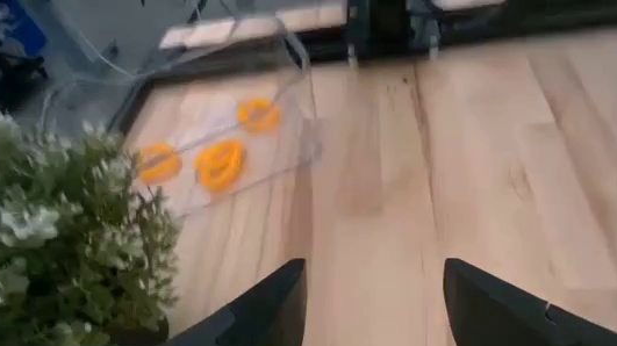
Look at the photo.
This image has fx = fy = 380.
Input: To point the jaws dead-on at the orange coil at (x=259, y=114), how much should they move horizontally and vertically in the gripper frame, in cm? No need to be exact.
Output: Left by 12 cm, up by 1 cm.
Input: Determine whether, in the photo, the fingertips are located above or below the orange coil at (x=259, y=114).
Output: Below.
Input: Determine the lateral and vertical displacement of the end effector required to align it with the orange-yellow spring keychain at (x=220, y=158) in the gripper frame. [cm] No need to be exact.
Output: Left by 15 cm, down by 3 cm.
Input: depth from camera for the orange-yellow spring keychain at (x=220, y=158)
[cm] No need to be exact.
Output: ~43 cm.
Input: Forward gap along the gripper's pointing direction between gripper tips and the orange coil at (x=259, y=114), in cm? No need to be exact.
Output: ~39 cm.
